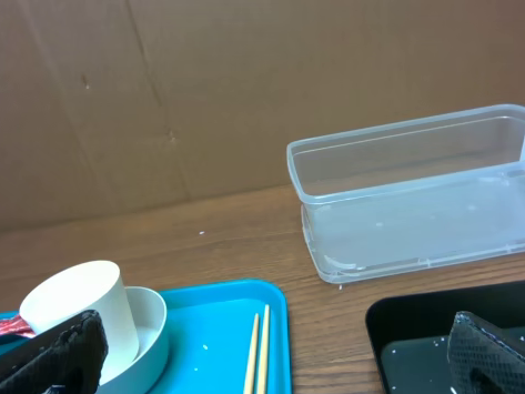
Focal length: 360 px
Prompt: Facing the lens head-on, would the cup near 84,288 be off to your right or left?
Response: Right

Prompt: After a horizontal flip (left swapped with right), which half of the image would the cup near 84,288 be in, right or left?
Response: Right

